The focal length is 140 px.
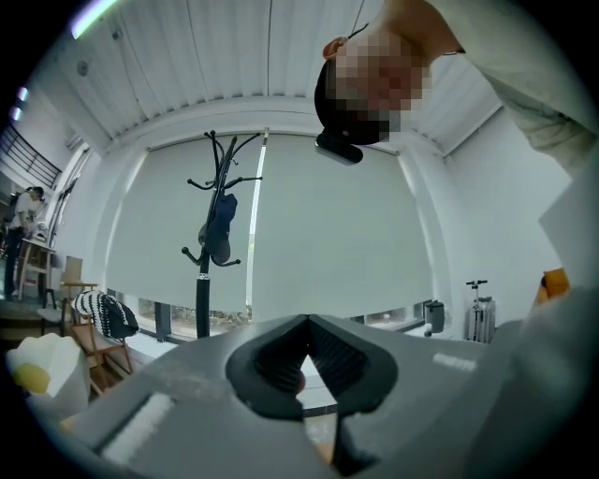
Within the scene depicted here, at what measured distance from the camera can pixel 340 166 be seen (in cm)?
133.1

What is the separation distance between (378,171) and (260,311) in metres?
1.813

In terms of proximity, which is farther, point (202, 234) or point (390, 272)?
point (390, 272)

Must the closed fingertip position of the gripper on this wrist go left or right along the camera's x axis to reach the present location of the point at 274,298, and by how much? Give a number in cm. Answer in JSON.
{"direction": "left", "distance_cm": 20.4}

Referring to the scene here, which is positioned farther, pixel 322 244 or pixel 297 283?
pixel 322 244

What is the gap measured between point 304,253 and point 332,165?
0.965m

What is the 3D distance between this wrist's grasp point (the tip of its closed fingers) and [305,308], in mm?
941

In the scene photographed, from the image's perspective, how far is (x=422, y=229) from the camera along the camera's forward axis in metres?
1.279

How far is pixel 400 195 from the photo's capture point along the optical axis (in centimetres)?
134.9

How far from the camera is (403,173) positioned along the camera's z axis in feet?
4.831

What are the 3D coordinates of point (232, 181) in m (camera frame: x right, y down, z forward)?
(-0.311, -0.273, 0.561)

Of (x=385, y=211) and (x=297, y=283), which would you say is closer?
(x=297, y=283)

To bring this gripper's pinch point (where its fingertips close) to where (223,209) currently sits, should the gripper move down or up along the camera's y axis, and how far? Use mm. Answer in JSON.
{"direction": "up", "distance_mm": 185}

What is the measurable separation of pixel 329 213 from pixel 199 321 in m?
1.110

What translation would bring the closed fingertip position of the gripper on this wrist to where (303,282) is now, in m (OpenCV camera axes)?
(0.002, 0.231, 0.890)

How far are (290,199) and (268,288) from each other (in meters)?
0.734

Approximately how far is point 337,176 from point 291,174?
0.450 meters

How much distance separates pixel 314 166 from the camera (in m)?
1.286

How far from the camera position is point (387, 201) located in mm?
1294

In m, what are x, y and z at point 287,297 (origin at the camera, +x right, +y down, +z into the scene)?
(-0.104, 0.384, 0.959)

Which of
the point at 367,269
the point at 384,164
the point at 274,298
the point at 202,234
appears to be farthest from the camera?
the point at 384,164

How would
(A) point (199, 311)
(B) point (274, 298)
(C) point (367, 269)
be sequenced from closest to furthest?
(A) point (199, 311) < (B) point (274, 298) < (C) point (367, 269)

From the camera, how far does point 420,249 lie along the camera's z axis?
1.210 m

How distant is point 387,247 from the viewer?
115.8 cm

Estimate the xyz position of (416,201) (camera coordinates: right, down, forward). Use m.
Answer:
(1.346, -0.493, 1.367)

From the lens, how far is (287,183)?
1.195 meters

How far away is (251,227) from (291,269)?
0.452 meters
